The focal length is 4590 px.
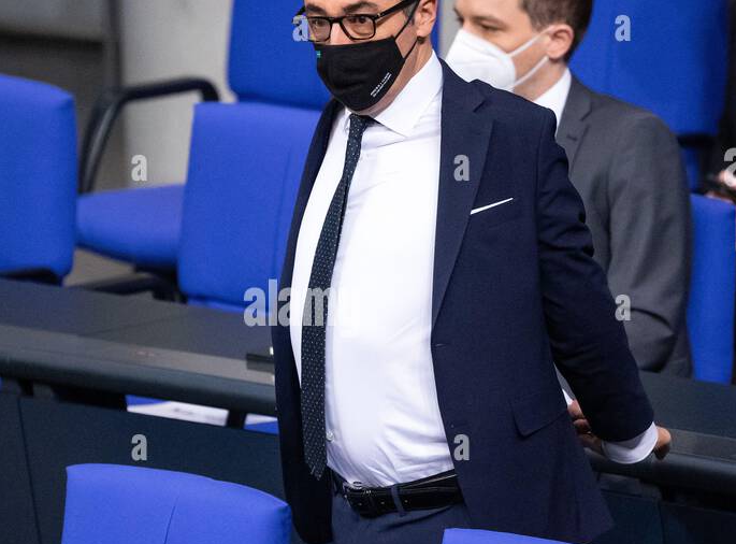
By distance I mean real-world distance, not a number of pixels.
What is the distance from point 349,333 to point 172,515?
0.67 meters

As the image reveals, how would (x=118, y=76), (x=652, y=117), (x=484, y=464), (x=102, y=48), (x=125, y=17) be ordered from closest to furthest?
(x=484, y=464)
(x=652, y=117)
(x=125, y=17)
(x=118, y=76)
(x=102, y=48)

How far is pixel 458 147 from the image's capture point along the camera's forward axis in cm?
582

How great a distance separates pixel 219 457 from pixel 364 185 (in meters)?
1.58

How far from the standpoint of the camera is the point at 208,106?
9.61 m

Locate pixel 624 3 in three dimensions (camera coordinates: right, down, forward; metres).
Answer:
(0.58, -0.61, 10.47)

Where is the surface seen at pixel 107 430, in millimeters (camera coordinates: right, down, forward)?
(-439, 268, 7749)

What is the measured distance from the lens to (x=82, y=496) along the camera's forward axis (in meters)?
6.67

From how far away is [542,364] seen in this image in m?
5.90

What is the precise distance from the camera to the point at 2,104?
9.75m

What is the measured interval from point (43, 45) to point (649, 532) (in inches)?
490

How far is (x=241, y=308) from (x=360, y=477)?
3605 millimetres

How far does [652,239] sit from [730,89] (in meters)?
2.86

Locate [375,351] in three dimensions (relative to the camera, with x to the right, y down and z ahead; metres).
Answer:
(0.01, 0.10, 5.89)

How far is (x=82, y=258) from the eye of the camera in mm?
15015

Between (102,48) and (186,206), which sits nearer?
(186,206)

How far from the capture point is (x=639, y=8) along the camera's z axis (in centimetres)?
1045

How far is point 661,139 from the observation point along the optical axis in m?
7.36

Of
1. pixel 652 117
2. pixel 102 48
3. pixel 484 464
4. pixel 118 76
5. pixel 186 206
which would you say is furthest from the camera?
pixel 102 48

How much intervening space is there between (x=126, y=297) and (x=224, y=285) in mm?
599

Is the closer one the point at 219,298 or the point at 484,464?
the point at 484,464

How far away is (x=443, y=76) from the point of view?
19.7 feet

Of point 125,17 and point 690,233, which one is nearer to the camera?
point 690,233
